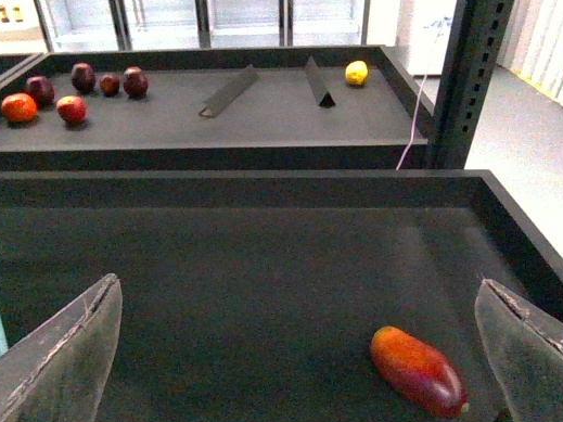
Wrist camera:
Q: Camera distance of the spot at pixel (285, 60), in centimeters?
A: 150.8 cm
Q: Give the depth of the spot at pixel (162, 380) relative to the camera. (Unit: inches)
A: 20.8 in
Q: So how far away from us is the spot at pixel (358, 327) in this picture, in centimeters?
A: 59.8 cm
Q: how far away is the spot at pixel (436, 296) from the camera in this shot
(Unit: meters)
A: 0.651 m
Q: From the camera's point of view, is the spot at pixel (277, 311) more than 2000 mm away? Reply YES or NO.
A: NO
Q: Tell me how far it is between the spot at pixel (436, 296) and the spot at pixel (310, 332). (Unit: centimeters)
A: 20.3 cm
